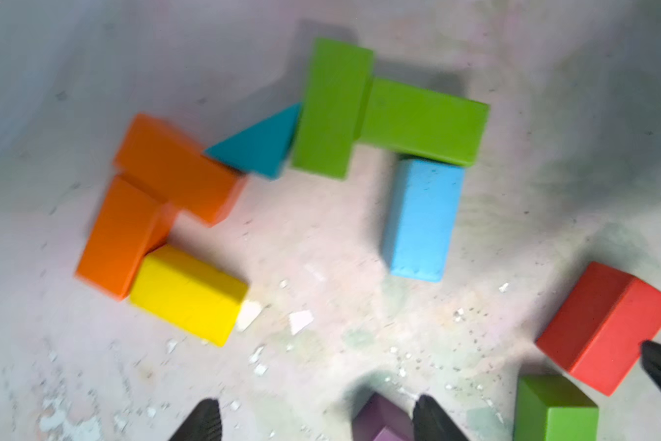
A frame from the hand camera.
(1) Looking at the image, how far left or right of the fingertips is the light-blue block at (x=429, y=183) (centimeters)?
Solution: Best guess: 5.7 cm to the right.
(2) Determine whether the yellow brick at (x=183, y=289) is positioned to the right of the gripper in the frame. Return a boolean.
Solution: False
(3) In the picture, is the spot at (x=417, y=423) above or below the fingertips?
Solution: In the picture, the spot at (x=417, y=423) is below the fingertips.
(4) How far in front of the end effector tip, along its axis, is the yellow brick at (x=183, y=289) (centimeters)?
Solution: 7.9 cm forward.
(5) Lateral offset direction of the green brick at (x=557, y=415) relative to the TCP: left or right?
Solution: Right, that's it.
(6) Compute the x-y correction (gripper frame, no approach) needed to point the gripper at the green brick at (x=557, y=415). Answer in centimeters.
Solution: Move 13.5 cm to the right and 9.3 cm down.
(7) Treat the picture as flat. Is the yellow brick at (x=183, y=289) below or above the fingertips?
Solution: The yellow brick at (x=183, y=289) appears above the fingertips in the picture.
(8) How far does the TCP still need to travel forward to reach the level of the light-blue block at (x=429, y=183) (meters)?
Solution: About 0.092 m.
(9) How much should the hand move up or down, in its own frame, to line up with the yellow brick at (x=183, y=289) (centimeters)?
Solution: Go 3.0 cm down.
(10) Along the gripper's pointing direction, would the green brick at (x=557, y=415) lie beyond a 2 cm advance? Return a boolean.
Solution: True
